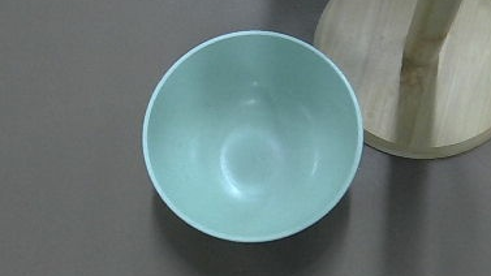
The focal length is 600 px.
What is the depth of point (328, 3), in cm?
43.6
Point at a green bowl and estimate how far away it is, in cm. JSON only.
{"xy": [254, 128], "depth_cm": 41.6}
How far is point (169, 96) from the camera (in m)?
0.383
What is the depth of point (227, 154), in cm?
41.3
